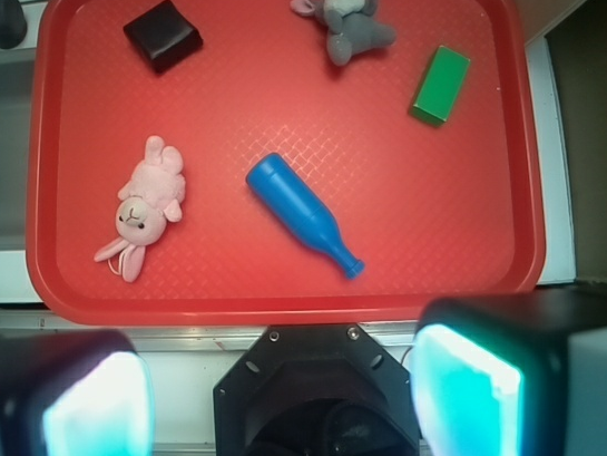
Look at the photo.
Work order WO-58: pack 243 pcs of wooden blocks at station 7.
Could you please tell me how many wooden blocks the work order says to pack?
The work order says to pack 243 pcs of wooden blocks.
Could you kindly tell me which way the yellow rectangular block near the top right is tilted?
That block is green, not yellow.
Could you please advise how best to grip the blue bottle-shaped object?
Grip across its wide body.
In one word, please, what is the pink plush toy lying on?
Tray
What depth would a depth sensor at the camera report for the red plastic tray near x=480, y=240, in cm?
31.0 centimeters
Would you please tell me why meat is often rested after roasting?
So it keeps its juices.
